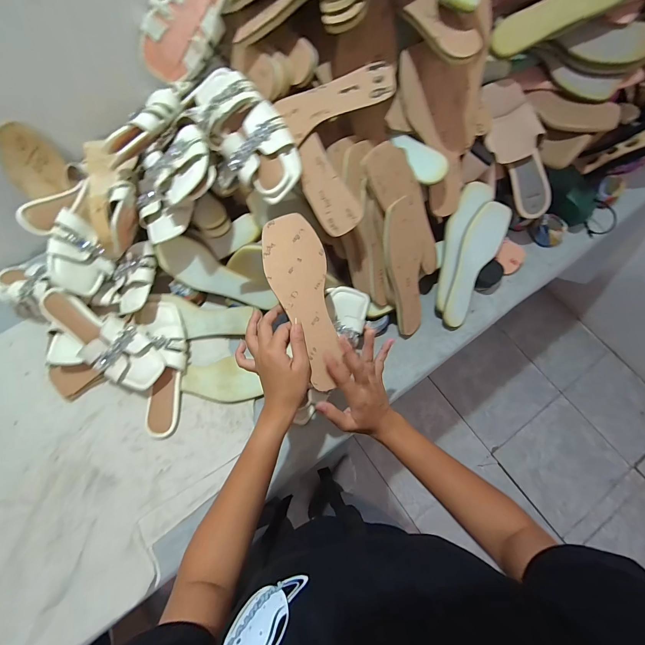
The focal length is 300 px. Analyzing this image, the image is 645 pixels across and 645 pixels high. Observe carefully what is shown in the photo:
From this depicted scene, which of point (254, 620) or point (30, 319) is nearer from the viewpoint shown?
point (254, 620)

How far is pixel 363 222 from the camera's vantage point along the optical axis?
0.47 metres

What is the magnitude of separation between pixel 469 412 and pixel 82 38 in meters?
1.47

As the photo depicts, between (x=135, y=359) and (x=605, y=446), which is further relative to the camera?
(x=605, y=446)

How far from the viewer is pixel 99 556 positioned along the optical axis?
47.0 centimetres

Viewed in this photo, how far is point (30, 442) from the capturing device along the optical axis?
53.7cm

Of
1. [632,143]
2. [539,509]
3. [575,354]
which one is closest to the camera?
[632,143]

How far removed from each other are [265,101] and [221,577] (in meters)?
0.57

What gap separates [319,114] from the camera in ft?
1.39

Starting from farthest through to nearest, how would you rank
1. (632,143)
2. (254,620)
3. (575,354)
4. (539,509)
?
(575,354)
(539,509)
(632,143)
(254,620)

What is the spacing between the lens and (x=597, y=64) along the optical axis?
47.5 centimetres

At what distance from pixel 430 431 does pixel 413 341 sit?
822mm

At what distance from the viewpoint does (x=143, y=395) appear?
1.802ft

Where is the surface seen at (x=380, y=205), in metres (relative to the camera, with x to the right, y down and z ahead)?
(0.086, -0.174, 0.452)

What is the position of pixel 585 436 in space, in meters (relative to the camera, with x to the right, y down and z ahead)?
(1.049, 0.453, 1.210)

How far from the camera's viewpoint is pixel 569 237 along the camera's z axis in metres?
0.62

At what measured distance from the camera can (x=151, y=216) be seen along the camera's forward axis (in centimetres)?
51.6

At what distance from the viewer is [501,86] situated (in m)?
0.51

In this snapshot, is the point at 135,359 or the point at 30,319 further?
the point at 30,319

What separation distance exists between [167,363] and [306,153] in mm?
408

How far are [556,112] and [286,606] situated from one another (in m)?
0.76

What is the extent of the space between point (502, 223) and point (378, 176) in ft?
0.91

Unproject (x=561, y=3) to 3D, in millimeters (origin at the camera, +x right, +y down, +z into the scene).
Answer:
(350, -467, 445)
